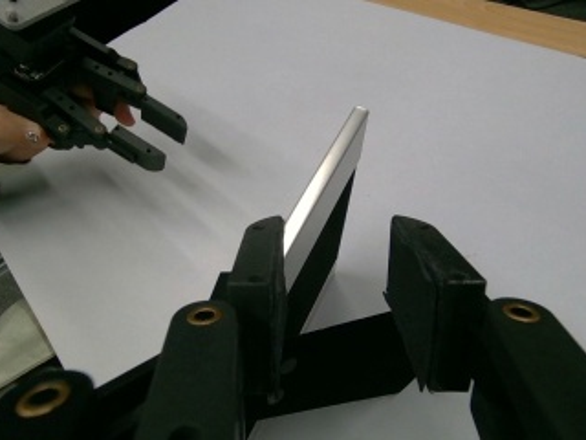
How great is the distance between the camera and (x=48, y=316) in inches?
12.76

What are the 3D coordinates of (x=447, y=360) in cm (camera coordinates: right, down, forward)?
(2.9, 2.6, 7.3)

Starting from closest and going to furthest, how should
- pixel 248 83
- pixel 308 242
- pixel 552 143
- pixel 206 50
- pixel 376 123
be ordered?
pixel 308 242
pixel 552 143
pixel 376 123
pixel 248 83
pixel 206 50

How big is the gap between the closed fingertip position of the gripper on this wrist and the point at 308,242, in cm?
3.4

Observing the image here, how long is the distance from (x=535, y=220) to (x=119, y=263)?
32.9 centimetres

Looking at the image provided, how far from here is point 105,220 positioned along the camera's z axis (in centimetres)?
37.3

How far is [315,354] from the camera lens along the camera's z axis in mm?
170

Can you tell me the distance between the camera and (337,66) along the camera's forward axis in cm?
44.4

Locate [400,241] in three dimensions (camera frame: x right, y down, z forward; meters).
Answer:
(0.025, 0.005, 0.091)

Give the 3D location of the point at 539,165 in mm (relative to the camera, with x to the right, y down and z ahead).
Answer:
(196, -43, 309)

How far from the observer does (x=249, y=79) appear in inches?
18.25

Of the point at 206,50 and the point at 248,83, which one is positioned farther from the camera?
the point at 206,50

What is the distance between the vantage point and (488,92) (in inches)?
14.57

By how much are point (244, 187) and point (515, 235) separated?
0.22m

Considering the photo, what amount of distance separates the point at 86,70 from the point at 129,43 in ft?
1.05

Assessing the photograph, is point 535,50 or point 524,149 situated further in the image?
point 535,50

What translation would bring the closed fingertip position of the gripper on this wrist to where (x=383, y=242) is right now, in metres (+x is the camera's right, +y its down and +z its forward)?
(0.057, 0.011, 0.187)

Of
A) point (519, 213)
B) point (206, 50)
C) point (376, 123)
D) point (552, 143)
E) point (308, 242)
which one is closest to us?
point (308, 242)

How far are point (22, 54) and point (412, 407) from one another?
327mm

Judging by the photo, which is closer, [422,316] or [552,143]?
[422,316]

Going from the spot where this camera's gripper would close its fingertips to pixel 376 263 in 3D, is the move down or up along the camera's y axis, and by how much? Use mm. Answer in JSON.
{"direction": "down", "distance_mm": 25}

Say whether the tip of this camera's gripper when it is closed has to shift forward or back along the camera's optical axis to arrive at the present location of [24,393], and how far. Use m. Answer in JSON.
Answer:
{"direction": "back", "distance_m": 0.057}

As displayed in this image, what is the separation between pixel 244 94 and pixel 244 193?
148 millimetres

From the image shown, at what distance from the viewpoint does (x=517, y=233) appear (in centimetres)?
27.9

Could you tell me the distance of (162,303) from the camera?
0.31 metres

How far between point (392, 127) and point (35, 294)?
34.6cm

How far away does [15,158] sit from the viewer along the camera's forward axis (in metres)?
0.35
